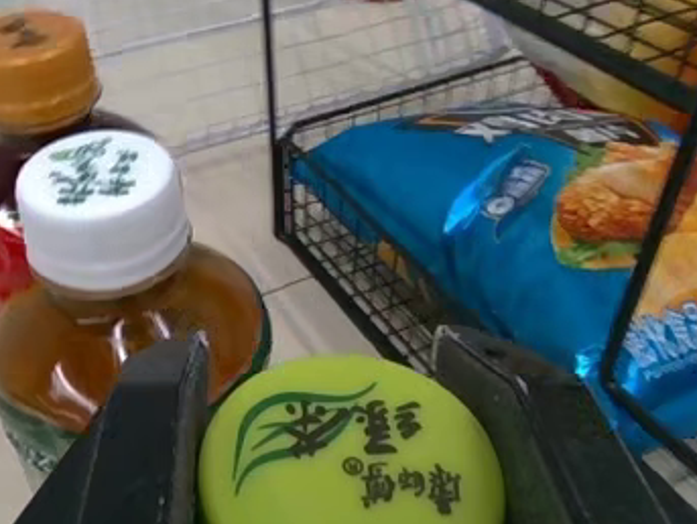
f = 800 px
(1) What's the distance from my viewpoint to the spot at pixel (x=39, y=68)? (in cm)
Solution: About 17.5 cm.
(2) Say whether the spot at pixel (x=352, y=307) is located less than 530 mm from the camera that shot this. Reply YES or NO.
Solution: YES.
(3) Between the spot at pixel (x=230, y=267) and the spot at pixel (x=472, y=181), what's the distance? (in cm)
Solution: About 11.9 cm.
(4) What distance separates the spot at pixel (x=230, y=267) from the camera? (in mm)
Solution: About 175 mm.
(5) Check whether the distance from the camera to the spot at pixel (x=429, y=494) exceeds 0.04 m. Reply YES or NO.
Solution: YES.
